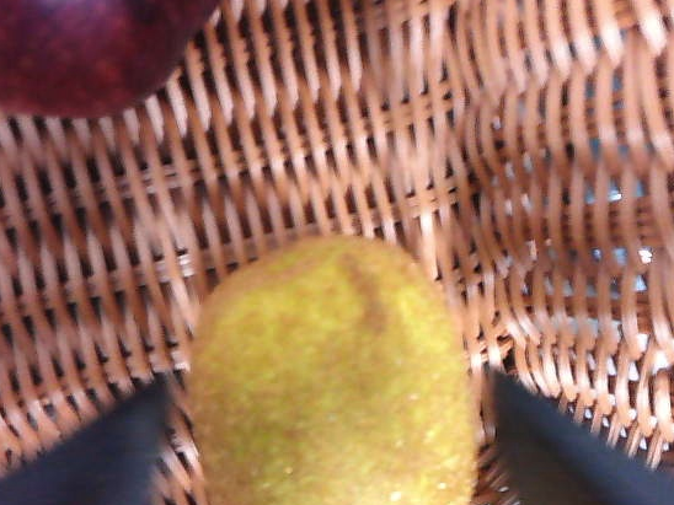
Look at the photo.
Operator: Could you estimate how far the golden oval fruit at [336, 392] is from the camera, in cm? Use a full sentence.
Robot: From the viewpoint of this photo, the golden oval fruit at [336, 392] is 9.9 cm away.
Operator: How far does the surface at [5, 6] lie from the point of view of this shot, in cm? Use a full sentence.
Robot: The depth of the surface at [5, 6] is 7.3 cm.
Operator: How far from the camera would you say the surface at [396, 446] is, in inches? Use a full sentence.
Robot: Along the camera's viewing axis, the surface at [396, 446] is 4.0 in out.
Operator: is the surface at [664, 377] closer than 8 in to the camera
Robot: yes
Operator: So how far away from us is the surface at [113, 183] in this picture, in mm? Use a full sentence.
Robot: The surface at [113, 183] appears at a camera distance of 130 mm.
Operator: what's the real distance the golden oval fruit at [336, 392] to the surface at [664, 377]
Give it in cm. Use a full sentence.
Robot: In the real scene, the golden oval fruit at [336, 392] and the surface at [664, 377] are separated by 6.8 cm, point to point.
